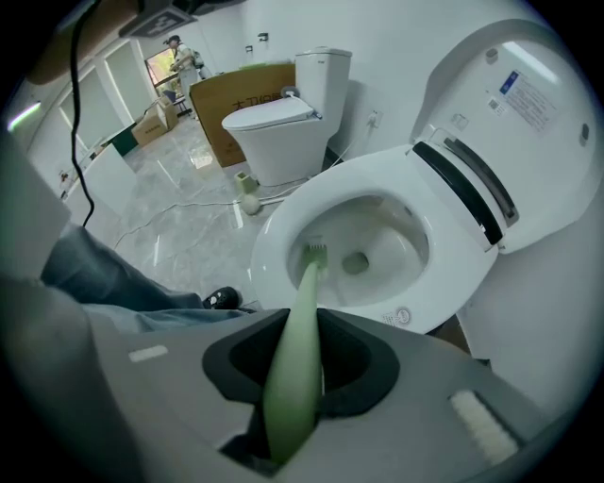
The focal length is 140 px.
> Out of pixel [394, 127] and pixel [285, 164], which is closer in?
pixel [394, 127]
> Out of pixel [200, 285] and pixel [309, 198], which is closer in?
pixel [309, 198]
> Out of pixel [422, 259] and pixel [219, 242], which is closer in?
pixel [422, 259]
